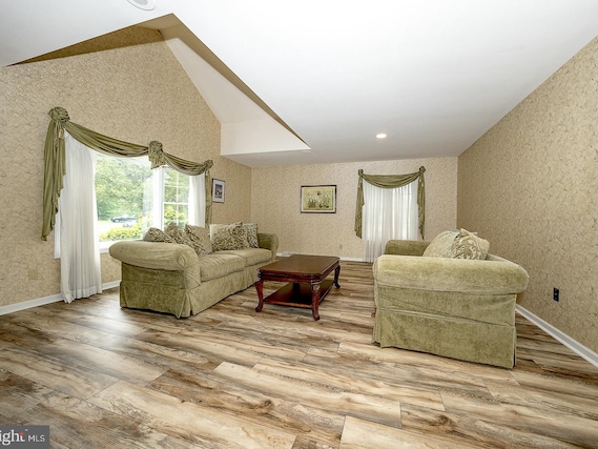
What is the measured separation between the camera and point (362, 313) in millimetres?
2536

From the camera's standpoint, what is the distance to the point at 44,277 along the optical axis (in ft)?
9.28

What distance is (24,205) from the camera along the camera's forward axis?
2.68m

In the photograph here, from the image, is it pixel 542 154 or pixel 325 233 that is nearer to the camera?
pixel 542 154

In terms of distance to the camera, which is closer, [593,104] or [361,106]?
[593,104]

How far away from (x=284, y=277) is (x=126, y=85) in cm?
338

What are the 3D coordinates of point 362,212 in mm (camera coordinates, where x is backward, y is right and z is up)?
(-5580, 1464, 264)

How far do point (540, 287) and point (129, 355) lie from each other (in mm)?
3491

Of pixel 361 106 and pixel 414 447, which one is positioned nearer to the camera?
pixel 414 447

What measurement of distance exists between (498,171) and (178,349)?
159 inches

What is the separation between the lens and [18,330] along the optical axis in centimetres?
218

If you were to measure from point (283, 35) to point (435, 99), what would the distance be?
1.80 m

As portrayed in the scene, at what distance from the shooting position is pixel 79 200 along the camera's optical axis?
119 inches

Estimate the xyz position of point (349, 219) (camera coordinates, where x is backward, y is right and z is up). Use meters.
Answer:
(-5.80, 1.22, 0.12)

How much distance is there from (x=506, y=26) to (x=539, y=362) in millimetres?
2310

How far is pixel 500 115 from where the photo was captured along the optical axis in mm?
2924

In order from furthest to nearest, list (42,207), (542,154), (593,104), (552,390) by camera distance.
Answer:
(42,207), (542,154), (593,104), (552,390)

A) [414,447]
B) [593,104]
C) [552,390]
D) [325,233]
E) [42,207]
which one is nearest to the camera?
[414,447]

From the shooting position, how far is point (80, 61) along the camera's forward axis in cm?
303

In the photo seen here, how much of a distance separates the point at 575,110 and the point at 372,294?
256cm

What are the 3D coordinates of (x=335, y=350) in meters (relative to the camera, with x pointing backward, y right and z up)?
(-1.83, 0.28, -0.94)

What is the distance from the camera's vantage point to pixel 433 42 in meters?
1.78

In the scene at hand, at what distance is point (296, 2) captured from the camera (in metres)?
1.52
